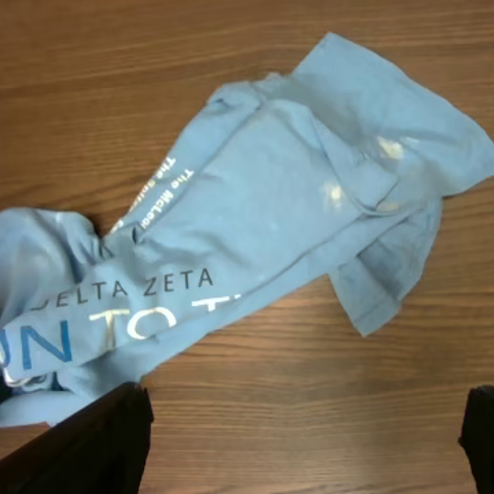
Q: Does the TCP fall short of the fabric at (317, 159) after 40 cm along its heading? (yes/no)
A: No
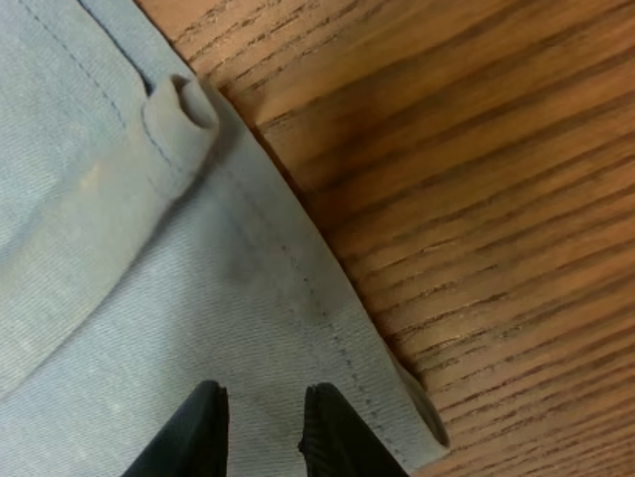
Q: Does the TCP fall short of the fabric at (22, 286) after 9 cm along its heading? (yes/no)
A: No
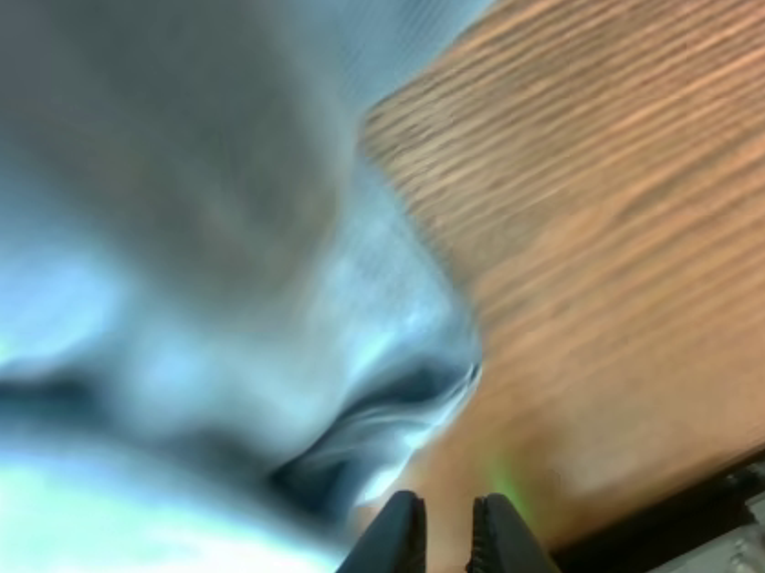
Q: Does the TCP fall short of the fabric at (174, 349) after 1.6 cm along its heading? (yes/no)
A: Yes
